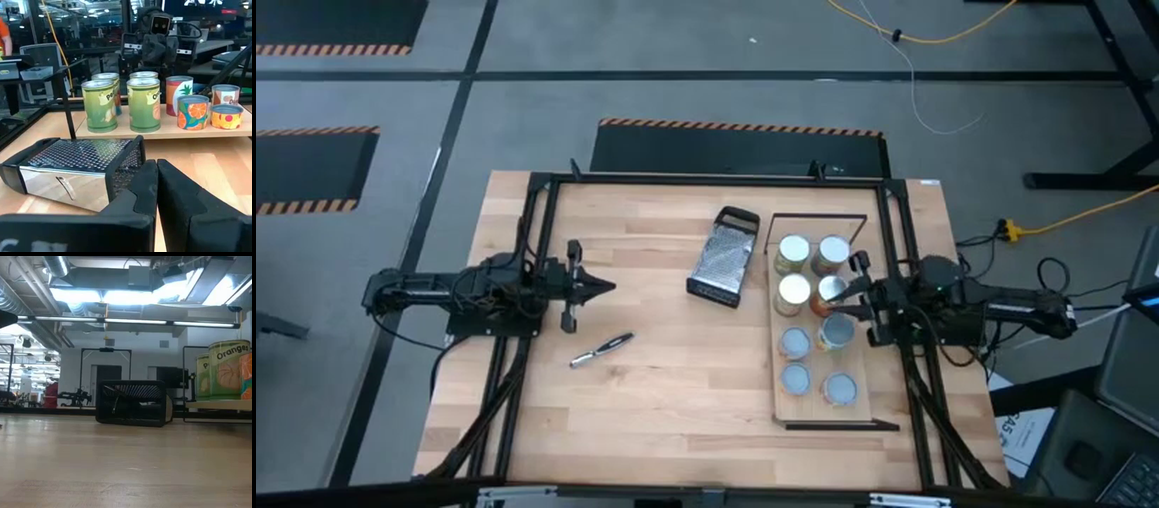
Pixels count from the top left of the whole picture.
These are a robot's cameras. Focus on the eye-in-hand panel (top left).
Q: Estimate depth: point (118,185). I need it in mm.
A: 308 millimetres.
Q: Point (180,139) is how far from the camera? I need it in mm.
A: 528 millimetres.
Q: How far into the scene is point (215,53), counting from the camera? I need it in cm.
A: 116.9 centimetres.
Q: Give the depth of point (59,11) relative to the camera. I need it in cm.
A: 346.4 centimetres.
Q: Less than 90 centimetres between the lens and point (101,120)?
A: Yes.
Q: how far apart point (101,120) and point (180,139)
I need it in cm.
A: 19.3 centimetres.
